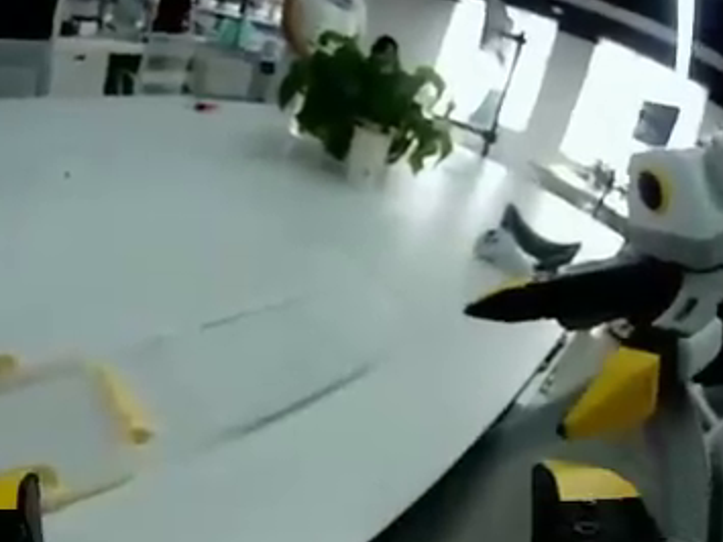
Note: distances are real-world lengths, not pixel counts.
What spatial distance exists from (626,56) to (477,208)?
533.1 cm

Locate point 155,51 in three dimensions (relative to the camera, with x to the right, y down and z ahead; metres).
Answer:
(-1.347, -1.523, 2.444)

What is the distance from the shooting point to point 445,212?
36.06 inches

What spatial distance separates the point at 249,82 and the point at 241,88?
78 mm

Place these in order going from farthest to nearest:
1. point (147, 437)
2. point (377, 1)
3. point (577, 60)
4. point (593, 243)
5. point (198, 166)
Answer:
point (377, 1) → point (577, 60) → point (593, 243) → point (198, 166) → point (147, 437)

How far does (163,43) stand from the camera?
8.000 feet

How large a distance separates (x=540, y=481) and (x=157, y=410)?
25.2 centimetres

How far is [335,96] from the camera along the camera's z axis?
79.8 centimetres

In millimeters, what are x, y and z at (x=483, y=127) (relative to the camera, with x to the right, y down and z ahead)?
(685, -770, 2208)

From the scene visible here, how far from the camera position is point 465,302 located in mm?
576

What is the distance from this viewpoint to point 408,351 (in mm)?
432

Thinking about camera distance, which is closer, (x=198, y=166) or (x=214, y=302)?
(x=214, y=302)

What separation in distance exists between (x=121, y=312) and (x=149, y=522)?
0.643 ft

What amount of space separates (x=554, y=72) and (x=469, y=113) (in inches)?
150.11

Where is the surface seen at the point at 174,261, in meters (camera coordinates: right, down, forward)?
(-0.195, -0.010, 0.423)

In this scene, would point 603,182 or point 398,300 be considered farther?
point 603,182

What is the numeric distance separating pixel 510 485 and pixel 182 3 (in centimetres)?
441.9

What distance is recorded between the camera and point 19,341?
252 mm

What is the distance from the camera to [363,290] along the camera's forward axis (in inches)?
20.01

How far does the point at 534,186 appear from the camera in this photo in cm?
186.8

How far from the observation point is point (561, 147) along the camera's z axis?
5074 mm

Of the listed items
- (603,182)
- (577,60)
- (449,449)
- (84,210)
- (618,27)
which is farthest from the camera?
(577,60)

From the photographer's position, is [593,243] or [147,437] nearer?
[147,437]
